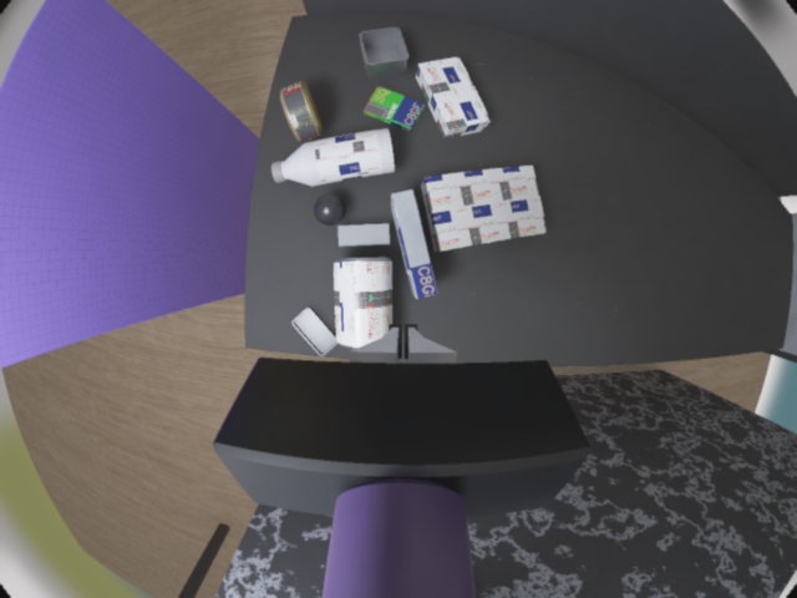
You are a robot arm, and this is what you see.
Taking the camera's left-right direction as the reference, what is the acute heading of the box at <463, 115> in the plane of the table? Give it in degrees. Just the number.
71

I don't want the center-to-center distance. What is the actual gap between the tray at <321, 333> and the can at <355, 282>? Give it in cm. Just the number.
1.5

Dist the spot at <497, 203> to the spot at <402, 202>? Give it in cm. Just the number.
13.0

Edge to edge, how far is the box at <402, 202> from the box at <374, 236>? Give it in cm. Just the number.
0.9

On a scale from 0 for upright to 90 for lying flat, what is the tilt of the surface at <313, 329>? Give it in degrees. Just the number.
90

